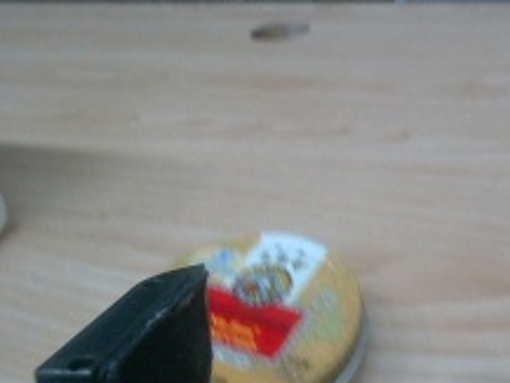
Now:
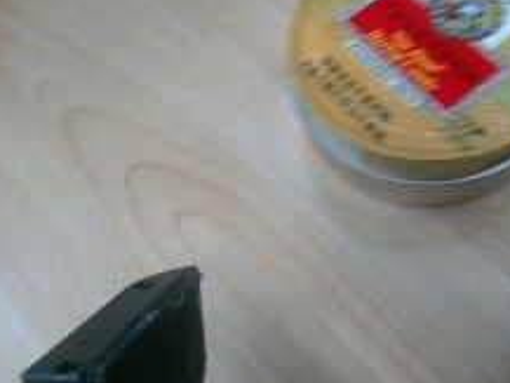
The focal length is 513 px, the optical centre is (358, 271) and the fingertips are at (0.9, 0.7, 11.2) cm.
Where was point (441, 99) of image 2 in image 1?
[266, 354]
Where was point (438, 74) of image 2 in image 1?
[256, 336]
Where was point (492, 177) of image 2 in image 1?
out of view
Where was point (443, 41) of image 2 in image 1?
[252, 311]
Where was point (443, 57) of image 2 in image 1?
[256, 322]
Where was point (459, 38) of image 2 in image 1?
[264, 305]
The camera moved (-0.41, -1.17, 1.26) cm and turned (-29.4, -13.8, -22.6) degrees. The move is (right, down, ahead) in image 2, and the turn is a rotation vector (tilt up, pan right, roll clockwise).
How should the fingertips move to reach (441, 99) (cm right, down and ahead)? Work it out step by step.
In image 1: (266, 354)
Lens distortion: small
With the camera's turn undone = (266, 354) rotated by (29.4, 13.8, 22.6) degrees = (417, 69)
Disparity in y = 69 - 99 = -30 px
Pixels from centre = 69 - 271 = -202 px
Depth = (focal length * move down - pixels from centre * move ahead) / disparity = (513 * (-1.17) - (-202) * 1.26) / (-30) = (-600.21 - (-254.52)) / (-30) = -345.69 / (-30) = 11.5 cm
Right of the camera = (x - centre x) * depth / focal length = (441 - 358) * 11.5 / 513 = 1.9 cm
Down from the camera = (y - centre y) * depth / focal length = (99 - 271) * 11.5 / 513 = -3.9 cm
Offset = (right, down, depth) - fingertips = (1.9, -3.9, 11.5) - (0.9, 0.7, 11.2) = (1.0, -4.6, 0.3) cm
Between the fingers? no
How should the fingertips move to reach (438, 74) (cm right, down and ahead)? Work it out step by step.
In image 1: (256, 336)
Lens distortion: small
With the camera's turn undone = (256, 336) rotated by (29.4, 13.8, 22.6) degrees = (414, 46)
Disparity in y = 46 - 74 = -28 px
Pixels from centre = 46 - 271 = -225 px
Depth = (focal length * move down - pixels from centre * move ahead) / disparity = (513 * (-1.17) - (-225) * 1.26) / (-28) = (-600.21 - (-283.5)) / (-28) = -316.71 / (-28) = 11.3 cm
Right of the camera = (x - centre x) * depth / focal length = (438 - 358) * 11.3 / 513 = 1.8 cm
Down from the camera = (y - centre y) * depth / focal length = (74 - 271) * 11.3 / 513 = -4.3 cm
Offset = (right, down, depth) - fingertips = (1.8, -4.3, 11.3) - (0.9, 0.7, 11.2) = (0.9, -5.0, 0.1) cm
Between the fingers? no
